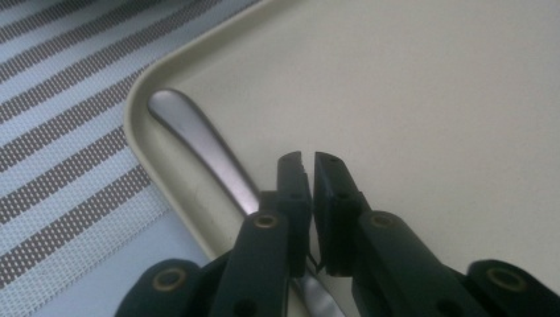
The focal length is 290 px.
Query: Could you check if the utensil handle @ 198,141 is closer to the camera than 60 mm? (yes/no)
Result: No.
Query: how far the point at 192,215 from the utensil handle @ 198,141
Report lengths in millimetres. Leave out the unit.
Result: 34
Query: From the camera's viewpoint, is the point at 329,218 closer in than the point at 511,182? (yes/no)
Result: Yes.
